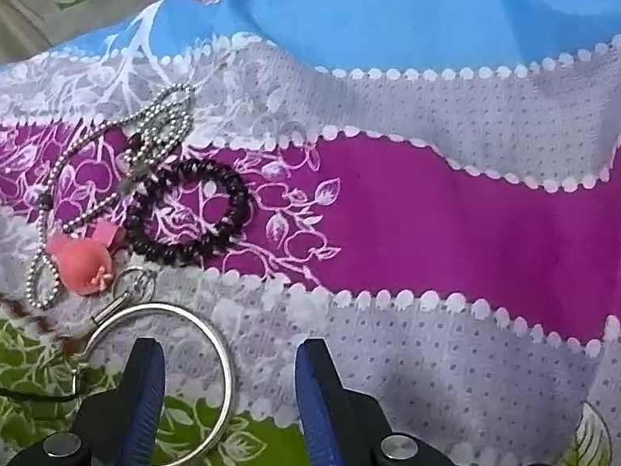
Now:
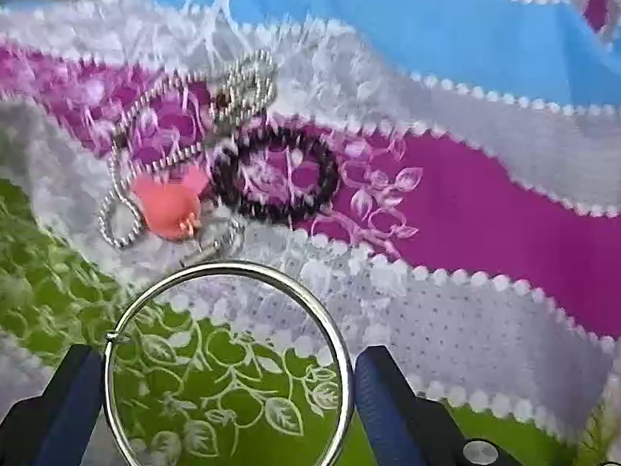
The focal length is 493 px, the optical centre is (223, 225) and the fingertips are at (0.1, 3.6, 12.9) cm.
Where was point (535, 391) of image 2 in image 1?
[479, 428]
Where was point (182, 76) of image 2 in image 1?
[98, 125]
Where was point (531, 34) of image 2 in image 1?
out of view
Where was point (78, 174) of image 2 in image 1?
[8, 242]
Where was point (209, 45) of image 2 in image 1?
[125, 87]
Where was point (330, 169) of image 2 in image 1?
[241, 196]
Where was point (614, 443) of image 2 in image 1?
out of view
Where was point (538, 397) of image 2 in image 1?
[484, 436]
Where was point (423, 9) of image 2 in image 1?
out of view
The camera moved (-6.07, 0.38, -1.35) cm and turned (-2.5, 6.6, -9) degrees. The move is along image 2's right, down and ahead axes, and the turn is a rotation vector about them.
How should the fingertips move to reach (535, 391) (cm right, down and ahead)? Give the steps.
Match in image 1: (479, 428)
Lens distortion: too large to triangulate
Estimated depth ≈ 14.2 cm
Right of the camera ≈ 11.1 cm
Down from the camera ≈ 5.9 cm
Offset = (right, down, depth) - fingertips = (11.1, 5.9, 14.2) - (0.1, 3.6, 12.9) = (11.0, 2.3, 1.3) cm
Would the fingertips close on that exact spot? no
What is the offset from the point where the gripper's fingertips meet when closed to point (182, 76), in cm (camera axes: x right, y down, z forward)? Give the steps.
Match in image 1: (98, 125)
Lens distortion: small
Corrected for the turn = (98, 125) rotated by (2.5, -6.6, 9) degrees = (54, 75)
Shift in x = 54 - 182 = -128 px
Pixels from centre = 54 - 223 = -169 px
Depth = (focal length * move right - pixels from centre * move ahead) / shift = (493 * (-6.07) - (-169) * (-1.35)) / (-128) = (-2992.51 - 228.15) / (-128) = -3220.66 / (-128) = 25.2 cm
Right of the camera ≈ -2.2 cm
Down from the camera ≈ -7.9 cm
Offset = (right, down, depth) - fingertips = (-2.2, -7.9, 25.2) - (0.1, 3.6, 12.9) = (-2.3, -11.5, 12.3) cm
Would the fingertips close on that exact spot? no
